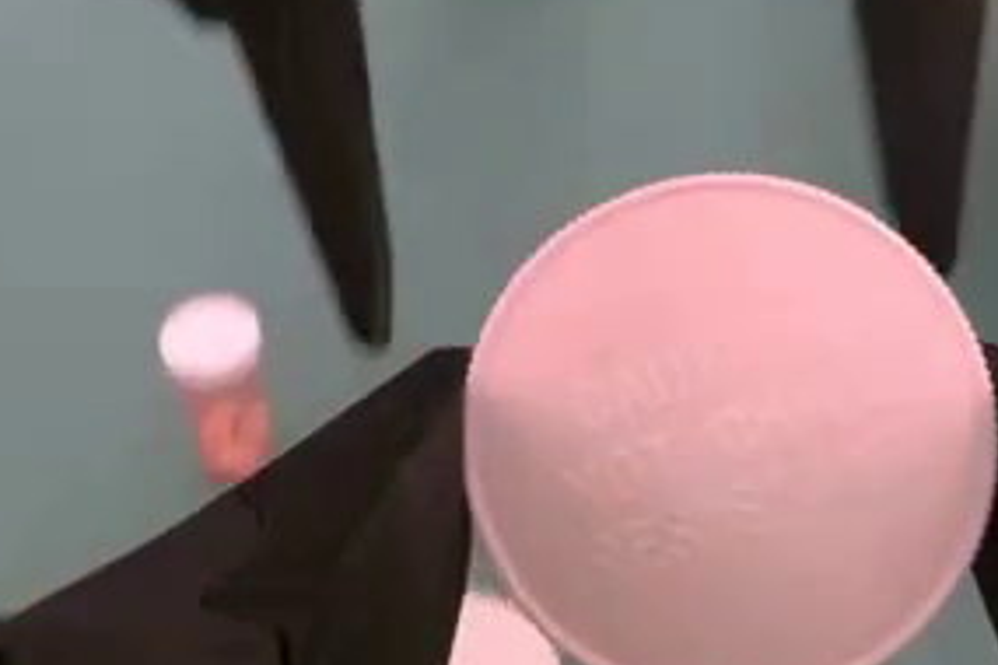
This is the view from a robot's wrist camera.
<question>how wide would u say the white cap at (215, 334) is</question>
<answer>Close to 2.7 centimeters.</answer>
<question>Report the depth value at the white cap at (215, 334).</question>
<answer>Maybe 30.6 centimeters.</answer>
